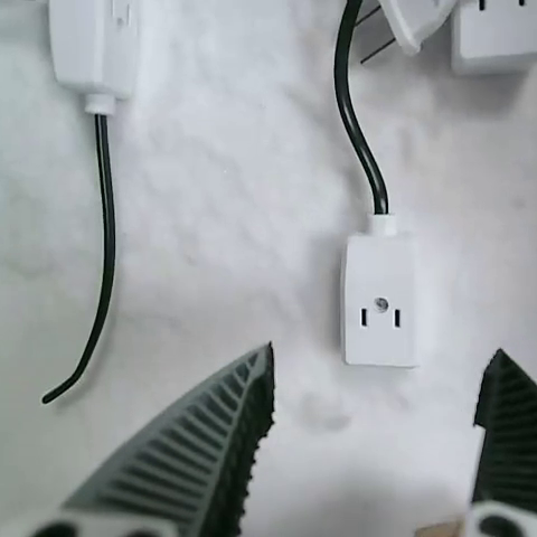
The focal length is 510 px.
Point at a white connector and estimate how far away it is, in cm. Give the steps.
Location: (94, 33)
Edge pixels: (53, 57), (137, 57)
Span in the image = 137 - 53 = 84 px
Actual span ~ 2.8 cm
Distance from the camera = focal length * actual span / span in the image = 510 * 2.8 / 84 = 17.0 cm
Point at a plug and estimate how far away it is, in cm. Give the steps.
Location: (379, 271)
Edge pixels: (378, 215), (380, 365)
Span in the image = sqrt((380 - 378)**2 + (365 - 215)**2) = 150 px
Actual span ~ 5.4 cm
Distance from the camera = focal length * actual span / span in the image = 510 * 5.4 / 150 = 18.4 cm
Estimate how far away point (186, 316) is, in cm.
20.2
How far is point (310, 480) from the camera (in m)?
0.212
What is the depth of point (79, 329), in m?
0.210
